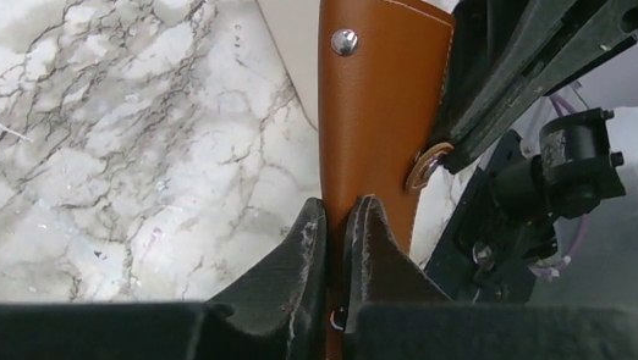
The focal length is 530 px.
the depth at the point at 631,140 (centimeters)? Its depth is about 44.0 cm.
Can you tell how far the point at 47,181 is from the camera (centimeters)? 34.6 cm.
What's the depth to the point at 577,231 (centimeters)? About 64.1 cm.
